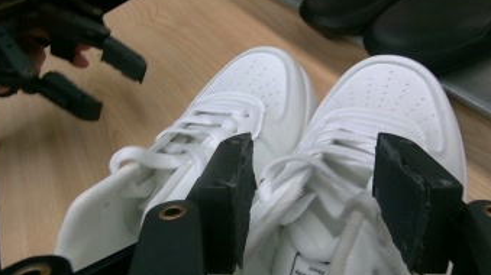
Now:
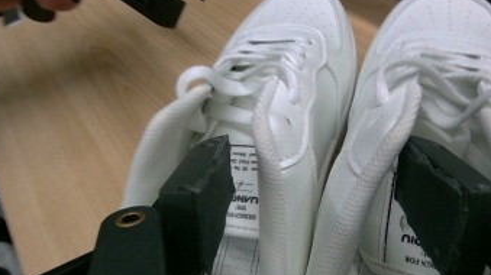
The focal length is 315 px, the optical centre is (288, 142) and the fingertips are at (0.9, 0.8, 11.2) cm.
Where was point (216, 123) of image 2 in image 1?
[159, 187]
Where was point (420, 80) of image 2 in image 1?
[312, 174]
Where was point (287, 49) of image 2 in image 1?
[217, 127]
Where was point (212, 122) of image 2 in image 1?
[156, 186]
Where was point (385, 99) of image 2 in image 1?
[266, 196]
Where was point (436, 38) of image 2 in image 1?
[360, 117]
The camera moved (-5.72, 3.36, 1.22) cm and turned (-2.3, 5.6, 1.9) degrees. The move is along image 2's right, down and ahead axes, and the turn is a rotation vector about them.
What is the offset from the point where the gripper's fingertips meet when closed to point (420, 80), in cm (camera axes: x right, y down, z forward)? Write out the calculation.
In image 1: (312, 174)
Lens distortion: small
Corrected for the turn = (312, 174) rotated by (2.3, -5.6, -1.9) degrees = (282, 161)
Parallax in x = 282 - 420 = -138 px
Pixels from centre = 282 - 288 = -6 px
Depth = (focal length * move right - pixels from centre * move ahead) / parallax = (315 * (-5.72) - (-6) * 1.22) / (-138) = (-1801.8 - (-7.32)) / (-138) = -1794.48 / (-138) = 13.0 cm
Right of the camera = (x - centre x) * depth / focal length = (420 - 288) * 13.0 / 315 = 5.4 cm
Down from the camera = (y - centre y) * depth / focal length = (80 - 142) * 13.0 / 315 = -2.6 cm
Offset = (right, down, depth) - fingertips = (5.4, -2.6, 13.0) - (0.9, 0.8, 11.2) = (4.5, -3.4, 1.8) cm
Would the fingertips close on that exact spot? no
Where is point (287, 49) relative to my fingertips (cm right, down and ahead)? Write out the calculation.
In image 1: (217, 127)
Lens distortion: small
Corrected for the turn = (217, 127) rotated by (2.3, -5.6, -1.9) degrees = (183, 117)
Parallax in x = 183 - 287 = -104 px
Pixels from centre = 183 - 288 = -105 px
Depth = (focal length * move right - pixels from centre * move ahead) / parallax = (315 * (-5.72) - (-105) * 1.22) / (-104) = (-1801.8 - (-128.1)) / (-104) = -1673.7 / (-104) = 16.1 cm
Right of the camera = (x - centre x) * depth / focal length = (287 - 288) * 16.1 / 315 = -0.1 cm
Down from the camera = (y - centre y) * depth / focal length = (49 - 142) * 16.1 / 315 = -4.8 cm
Offset = (right, down, depth) - fingertips = (-0.1, -4.8, 16.1) - (0.9, 0.8, 11.2) = (-1.0, -5.6, 4.9) cm
Would the fingertips close on that exact spot? no
